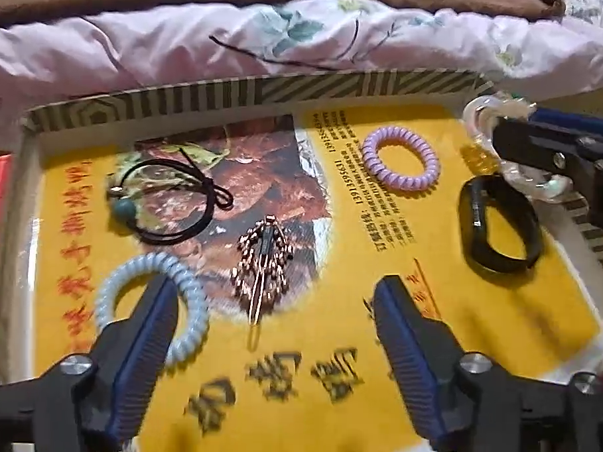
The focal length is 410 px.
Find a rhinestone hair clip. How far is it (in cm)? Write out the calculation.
Pixel: (262, 257)
Edge pixels: (236, 264), (286, 274)
Size in pixels = sqrt((286 - 236)^2 + (274 - 264)^2) = 51 px
Physical size ≈ 2.5 cm
Depth = focal length * physical size / size in pixels = 410 * 2.5 / 51 = 20.1 cm
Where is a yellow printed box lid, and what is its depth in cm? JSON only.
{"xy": [310, 436], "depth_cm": 14.4}
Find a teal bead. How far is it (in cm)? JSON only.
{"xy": [124, 210], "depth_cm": 19.9}
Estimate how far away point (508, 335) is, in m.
0.18
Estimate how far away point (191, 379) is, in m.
0.15
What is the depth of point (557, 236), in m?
0.23
